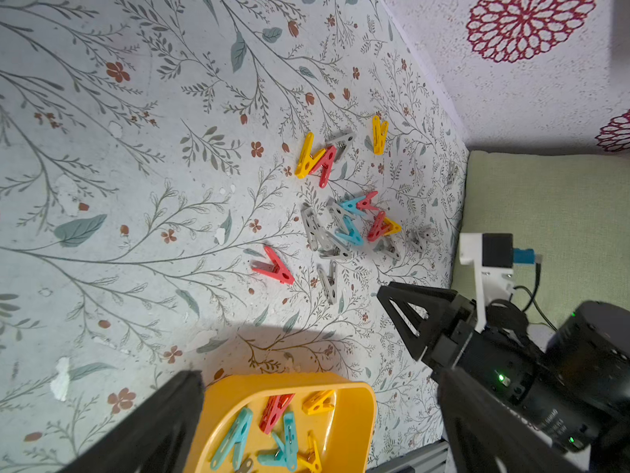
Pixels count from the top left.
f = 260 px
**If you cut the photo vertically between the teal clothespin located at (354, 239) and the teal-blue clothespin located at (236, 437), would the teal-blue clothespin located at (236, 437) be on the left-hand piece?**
Yes.

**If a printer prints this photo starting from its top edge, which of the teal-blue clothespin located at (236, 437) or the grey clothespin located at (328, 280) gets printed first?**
The grey clothespin.

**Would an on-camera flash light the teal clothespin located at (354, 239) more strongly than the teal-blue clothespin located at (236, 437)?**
No.

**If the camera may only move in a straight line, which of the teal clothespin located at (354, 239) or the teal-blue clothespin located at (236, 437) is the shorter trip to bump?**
The teal-blue clothespin.

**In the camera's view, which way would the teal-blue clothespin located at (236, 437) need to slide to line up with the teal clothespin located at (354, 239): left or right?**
Right.

